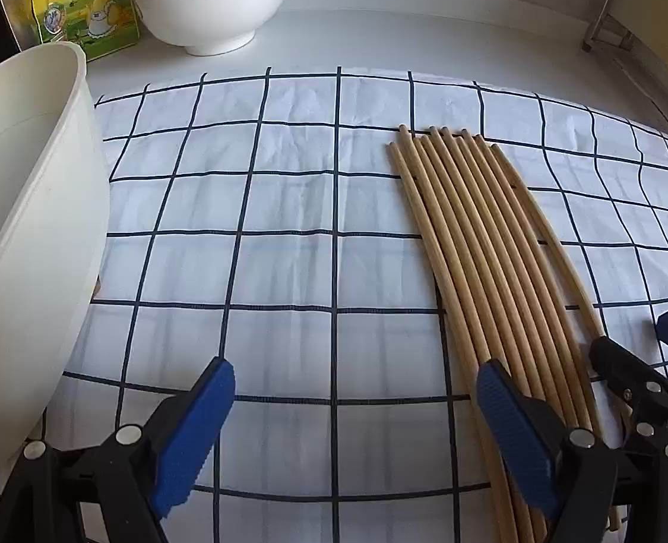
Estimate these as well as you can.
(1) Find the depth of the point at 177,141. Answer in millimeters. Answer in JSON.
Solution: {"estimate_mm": 202}
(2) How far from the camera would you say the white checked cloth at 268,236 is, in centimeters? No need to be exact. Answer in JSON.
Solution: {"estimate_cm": 17}
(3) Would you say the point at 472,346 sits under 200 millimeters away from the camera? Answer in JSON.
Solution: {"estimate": true}
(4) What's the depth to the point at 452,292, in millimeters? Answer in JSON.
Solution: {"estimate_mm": 155}
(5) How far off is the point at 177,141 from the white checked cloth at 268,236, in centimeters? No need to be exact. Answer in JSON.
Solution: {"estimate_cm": 10}
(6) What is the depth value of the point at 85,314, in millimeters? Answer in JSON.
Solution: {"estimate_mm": 151}
